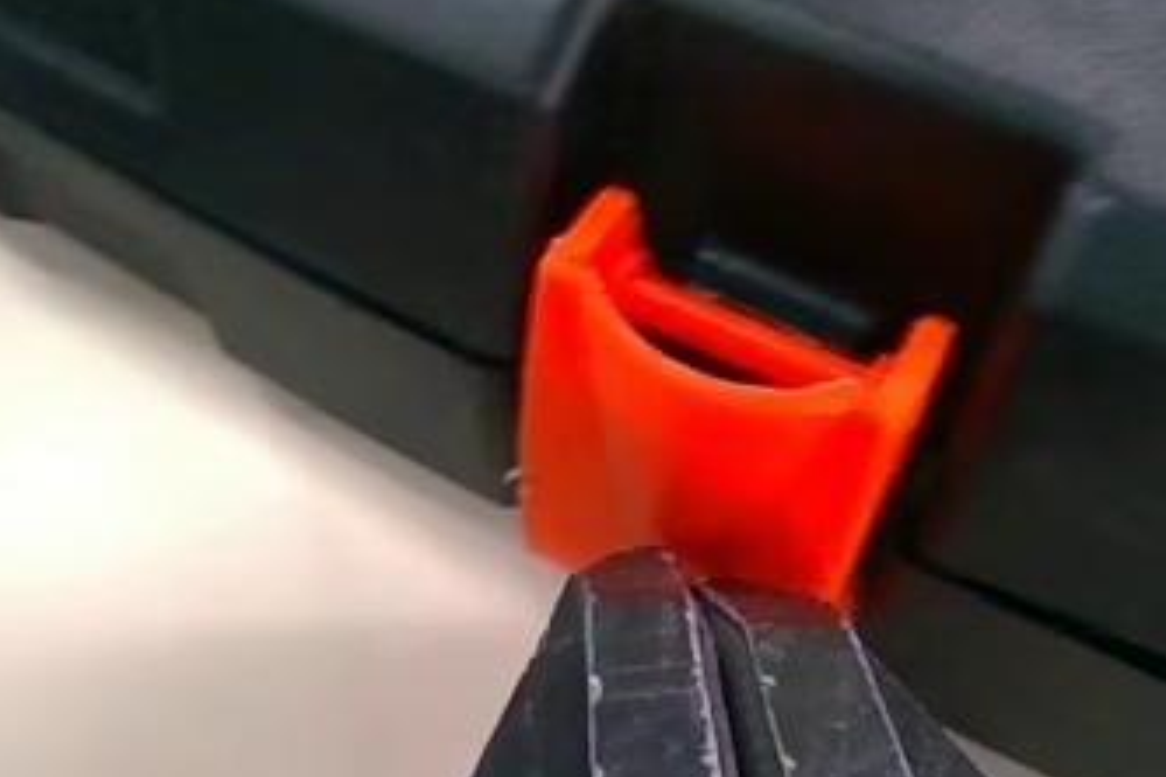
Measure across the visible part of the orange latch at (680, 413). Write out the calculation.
Actual span ≈ 3.0 cm
Edges: (522, 350), (889, 496)
Span in pixels = √((889 − 522)² + (496 − 350)²) = 395 px
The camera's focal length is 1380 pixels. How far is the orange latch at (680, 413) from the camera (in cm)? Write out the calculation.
Depth = focal length × actual span ÷ span in pixels = 1380 × 3.0 ÷ 395 = 10.5 cm
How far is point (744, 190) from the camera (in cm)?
10.7
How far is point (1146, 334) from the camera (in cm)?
9.0
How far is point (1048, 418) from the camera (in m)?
0.10
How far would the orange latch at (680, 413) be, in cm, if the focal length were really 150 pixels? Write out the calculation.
Depth = focal length × actual span ÷ span in pixels = 150 × 3.0 ÷ 395 = 1.1 cm
